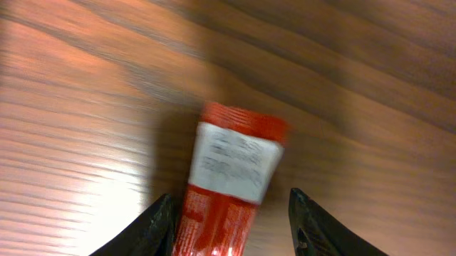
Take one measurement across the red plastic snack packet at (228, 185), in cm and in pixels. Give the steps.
Actual size ≈ 3.1 cm
Opposite edges: (189, 178), (264, 193)
Size in pixels = √((264 − 189)² + (193 − 178)²) = 76 px
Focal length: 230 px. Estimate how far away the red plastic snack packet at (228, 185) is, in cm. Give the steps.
Depth = focal length × actual size / size in pixels = 230 × 3.1 / 76 = 9.4 cm
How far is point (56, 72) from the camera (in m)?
0.090
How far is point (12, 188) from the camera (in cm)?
9.0
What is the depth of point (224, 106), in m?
0.091
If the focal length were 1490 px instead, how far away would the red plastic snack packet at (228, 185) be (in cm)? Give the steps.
Depth = focal length × actual size / size in pixels = 1490 × 3.1 / 76 = 60.8 cm
